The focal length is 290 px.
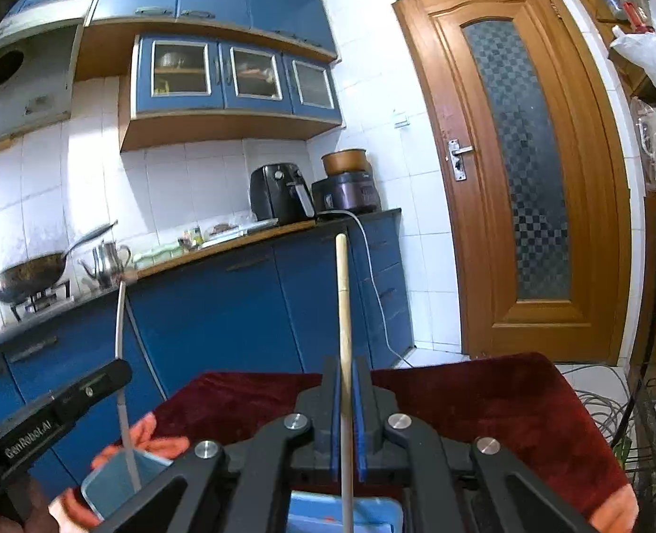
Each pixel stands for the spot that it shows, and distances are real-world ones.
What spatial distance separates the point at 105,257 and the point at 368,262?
1.064m

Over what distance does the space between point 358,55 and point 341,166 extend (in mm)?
697

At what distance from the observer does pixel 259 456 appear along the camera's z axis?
58 millimetres

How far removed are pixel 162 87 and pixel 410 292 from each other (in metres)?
1.497

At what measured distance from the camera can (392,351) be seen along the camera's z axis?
1.381 meters

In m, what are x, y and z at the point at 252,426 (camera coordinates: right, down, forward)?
(-0.092, 0.187, 0.298)

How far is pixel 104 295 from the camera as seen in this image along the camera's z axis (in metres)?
0.512

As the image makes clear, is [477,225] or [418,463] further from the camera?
[477,225]

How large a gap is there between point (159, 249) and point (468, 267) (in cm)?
128.5

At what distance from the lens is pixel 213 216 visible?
124.2cm

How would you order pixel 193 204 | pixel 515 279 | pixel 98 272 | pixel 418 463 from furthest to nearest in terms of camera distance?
pixel 193 204
pixel 515 279
pixel 98 272
pixel 418 463

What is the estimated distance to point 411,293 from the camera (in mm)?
1498

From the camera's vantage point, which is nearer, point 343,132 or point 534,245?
point 534,245

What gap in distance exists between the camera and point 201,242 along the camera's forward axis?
1.067m

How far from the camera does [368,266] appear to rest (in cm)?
123.6

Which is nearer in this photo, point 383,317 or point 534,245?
point 534,245

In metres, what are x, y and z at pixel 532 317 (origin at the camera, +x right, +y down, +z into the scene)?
(0.893, 0.202, 1.021)

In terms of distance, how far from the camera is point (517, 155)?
0.924 metres

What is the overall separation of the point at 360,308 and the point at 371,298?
8.8 centimetres

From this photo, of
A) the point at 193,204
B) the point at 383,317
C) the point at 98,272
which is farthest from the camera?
the point at 383,317

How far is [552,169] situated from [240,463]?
1288 millimetres

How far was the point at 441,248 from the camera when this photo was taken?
1321mm

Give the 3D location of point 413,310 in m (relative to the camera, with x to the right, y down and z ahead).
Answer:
(0.461, 0.235, 1.515)
